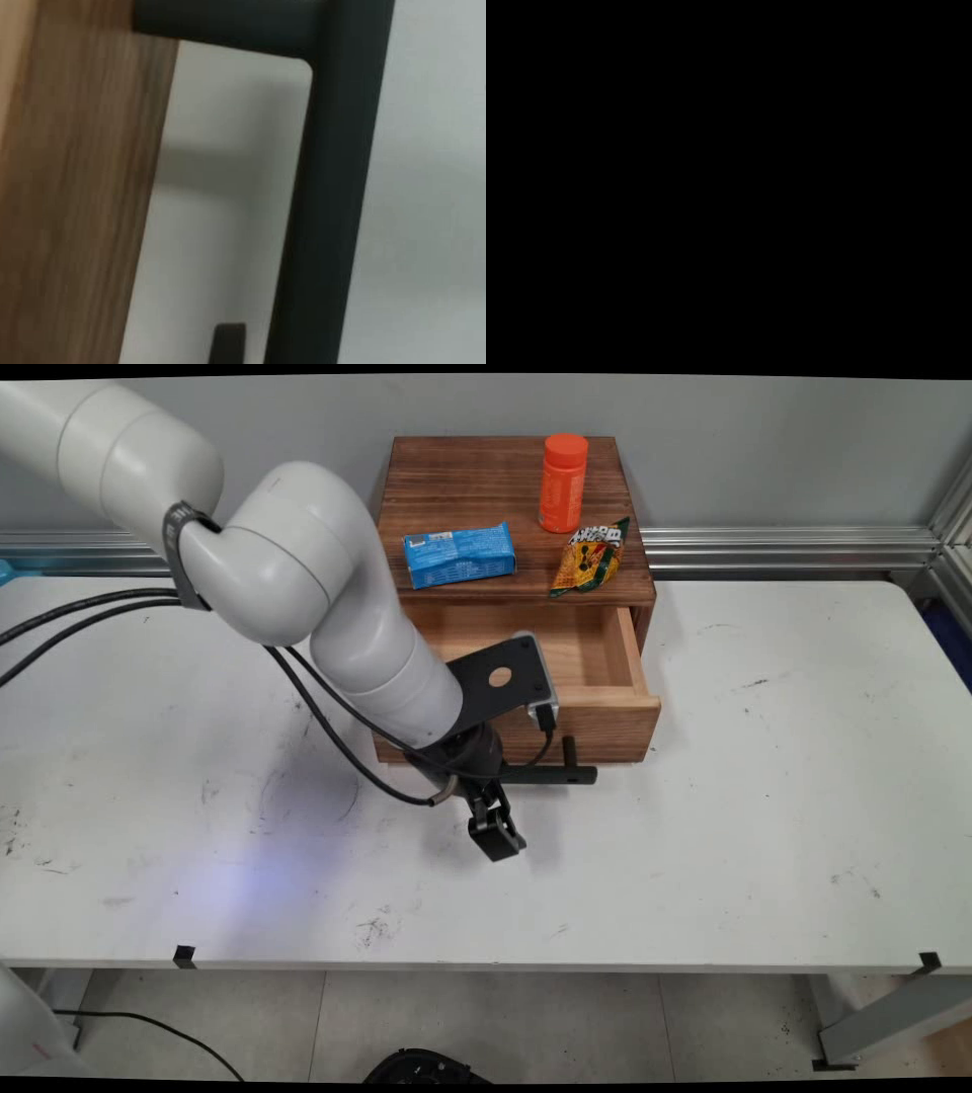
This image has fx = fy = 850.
camera-to-handle near column 329, row 181 distance:
6.2 in
the spot at column 397, row 287 / the spot at column 454, row 274 distance:
0.7 in
the spot at column 430, row 299 distance from viewpoint:
9.7 in
the spot at column 258, row 252 distance from viewpoint:
9.9 in
